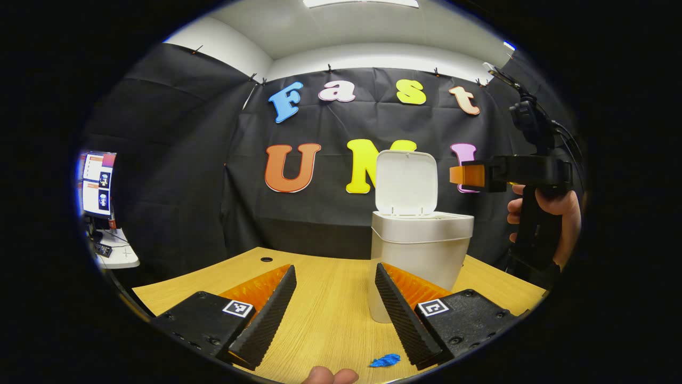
- Let me know the depth of pixel [298, 109].
1) 1.879 m
2) 0.882 m
3) 1.288 m
- 2
- Estimate how far from the lens pixel [306, 81] is.
1) 0.297 m
2) 0.902 m
3) 0.171 m
4) 0.518 m
- 2
- Pixel [229, 86] and pixel [454, 241]: which of them is farther from the lens?
1) pixel [454, 241]
2) pixel [229, 86]
- 2
- What is the distance between the camera and pixel [325, 122]?
1) 1.287 m
2) 1.961 m
3) 0.555 m
4) 0.845 m
- 4
- How far apart are pixel [229, 86] and pixel [306, 81] in real space, point to point?
1) 0.267 m
2) 0.533 m
3) 1.063 m
4) 2.120 m
- 2
- Range to pixel [402, 118]?
1) 0.784 m
2) 0.503 m
- 1
- the depth at pixel [221, 88]?
1) 0.329 m
2) 0.653 m
3) 0.166 m
- 2
